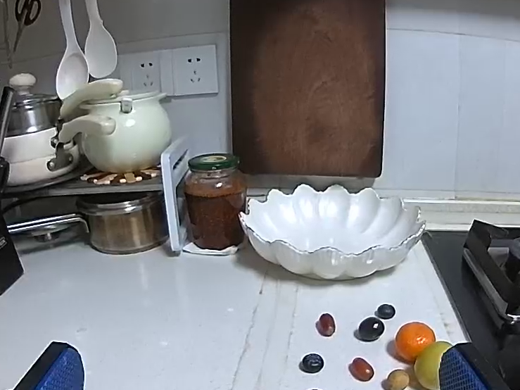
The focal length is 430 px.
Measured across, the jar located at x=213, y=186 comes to four inches.
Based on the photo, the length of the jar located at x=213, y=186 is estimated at six inches.
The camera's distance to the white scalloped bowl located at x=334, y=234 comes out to twenty-nine inches.
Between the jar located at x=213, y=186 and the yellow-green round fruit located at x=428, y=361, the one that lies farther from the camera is the jar.
